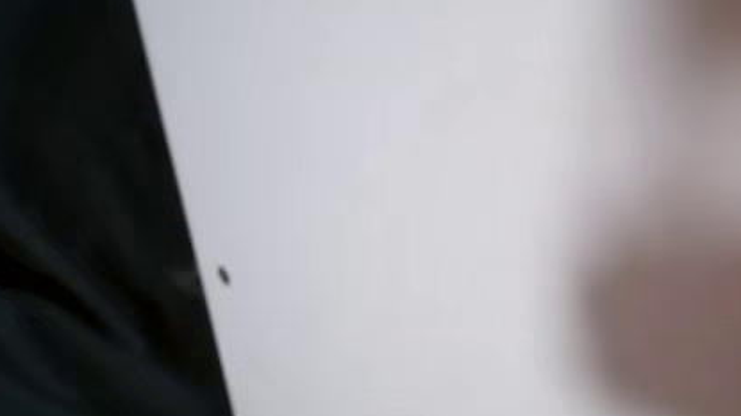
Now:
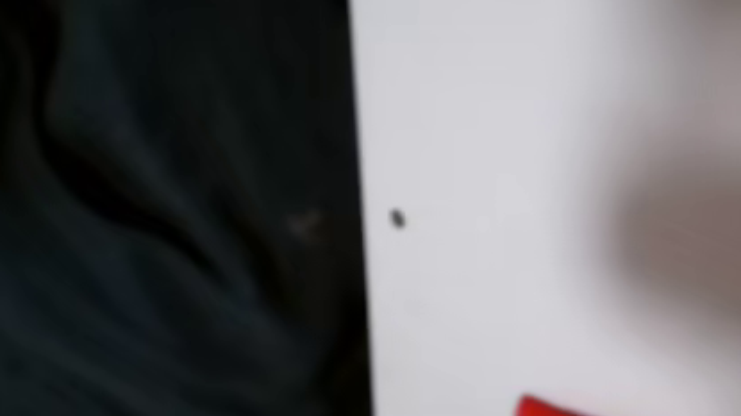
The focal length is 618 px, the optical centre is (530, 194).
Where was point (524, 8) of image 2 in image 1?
[279, 68]
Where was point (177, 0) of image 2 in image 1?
[27, 66]
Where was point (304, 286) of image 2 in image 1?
[199, 338]
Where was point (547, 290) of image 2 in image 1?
[355, 346]
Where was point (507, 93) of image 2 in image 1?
[284, 152]
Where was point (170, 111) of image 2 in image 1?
[35, 174]
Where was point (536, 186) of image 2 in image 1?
[326, 243]
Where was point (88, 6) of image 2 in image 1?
out of view
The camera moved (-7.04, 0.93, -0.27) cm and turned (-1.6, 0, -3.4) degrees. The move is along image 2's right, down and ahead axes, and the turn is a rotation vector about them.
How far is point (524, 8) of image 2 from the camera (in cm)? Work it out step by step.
In image 1: (279, 68)
Lens distortion: small
Corrected for the turn = (279, 68) rotated by (1.6, 0, 3.4) degrees = (286, 35)
Parallax in x = 286 − 524 = -238 px
Pixels from centre = 286 − 530 = -244 px
Depth = (focal length × move right − pixels from centre × move ahead) ÷ parallax = (618 × (-7.04) − (-244) × (-0.27)) ÷ (-238) = (-4350.72 − 65.88) ÷ (-238) = -4416.6 ÷ (-238) = 18.6 cm
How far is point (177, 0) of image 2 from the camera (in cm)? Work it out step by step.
In image 1: (27, 66)
Lens distortion: small
Corrected for the turn = (27, 66) rotated by (1.6, 0, 3.4) degrees = (33, 18)
Parallax in x = 33 − 177 = -144 px
Pixels from centre = 33 − 530 = -497 px
Depth = (focal length × move right − pixels from centre × move ahead) ÷ parallax = (618 × (-7.04) − (-497) × (-0.27)) ÷ (-144) = (-4350.72 − 134.19) ÷ (-144) = -4484.91 ÷ (-144) = 31.1 cm
